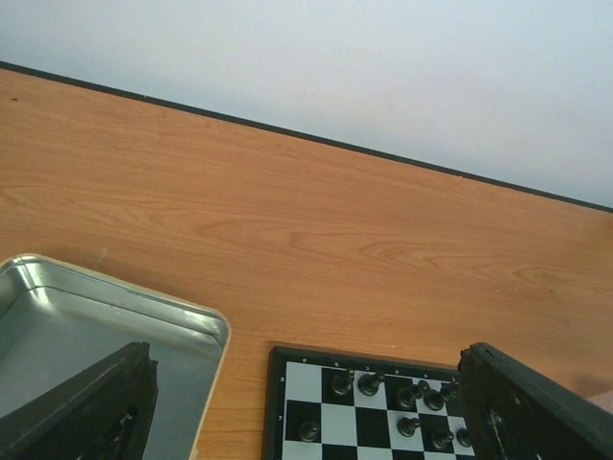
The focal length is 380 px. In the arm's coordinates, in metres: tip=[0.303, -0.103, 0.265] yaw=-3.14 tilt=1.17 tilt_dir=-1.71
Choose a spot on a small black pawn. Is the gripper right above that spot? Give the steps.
Small black pawn: pixel (369, 382)
Where the gripper would land: below the image
Gap right in the image ≈ 0.129 m
Gap up in the image ≈ 0.083 m
Image right, in the arm's axes = (cos(yaw), sin(yaw)) = (cos(-3.14), sin(-3.14)) = (-1.000, -0.002)
Image up, in the arm's axes = (-sin(yaw), cos(yaw)) = (0.002, -1.000)
Move = gap right × image right + gap up × image up = 0.129 × (-1.000, -0.002) + 0.083 × (0.002, -1.000) = (-0.129, -0.083) m
New position = tip + move = (0.303, -0.103) + (-0.129, -0.083) = (0.174, -0.186) m
Length of the move = √((-0.129)² + (-0.083)²) = 0.153 m
Lined up (within 0.02 m)? 0.153 ≥ 0.02, so no
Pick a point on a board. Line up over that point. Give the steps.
Board: pixel (358, 430)
Where the gripper would land: below the image
Gap right in the image ≈ 0.121 m
Gap up in the image ≈ 0.046 m
Image right, in the arm's axes = (cos(yaw), sin(yaw)) = (cos(-3.14), sin(-3.14)) = (-1.000, -0.002)
Image up, in the arm's axes = (-sin(yaw), cos(yaw)) = (0.002, -1.000)
Move = gap right × image right + gap up × image up = 0.121 × (-1.000, -0.002) + 0.046 × (0.002, -1.000) = (-0.121, -0.046) m
New position = tip + move = (0.303, -0.103) + (-0.121, -0.046) = (0.182, -0.149) m
Length of the move = √((-0.121)² + (-0.046)²) = 0.129 m
Lined up already (within 0.02 m)? 0.129 ≥ 0.02, so no
